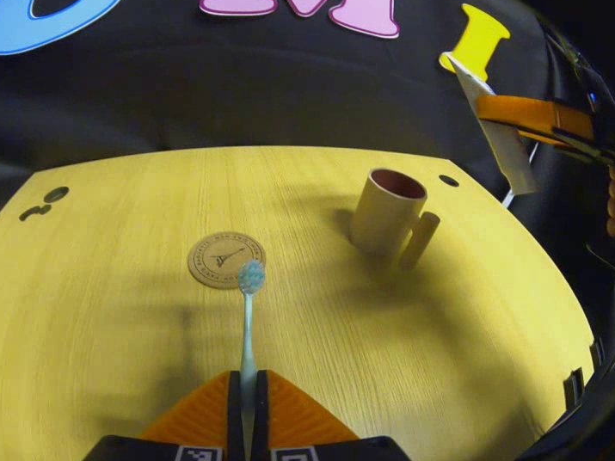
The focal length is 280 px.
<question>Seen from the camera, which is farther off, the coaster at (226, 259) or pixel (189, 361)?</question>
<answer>coaster at (226, 259)</answer>
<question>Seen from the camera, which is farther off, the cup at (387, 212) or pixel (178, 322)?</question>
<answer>cup at (387, 212)</answer>
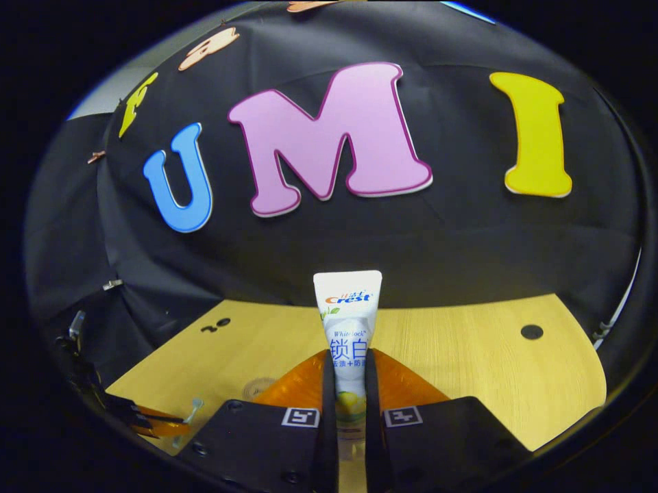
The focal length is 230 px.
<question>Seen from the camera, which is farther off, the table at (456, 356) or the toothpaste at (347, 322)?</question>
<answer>table</answer>
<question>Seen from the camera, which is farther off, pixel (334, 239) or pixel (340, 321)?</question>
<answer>pixel (334, 239)</answer>
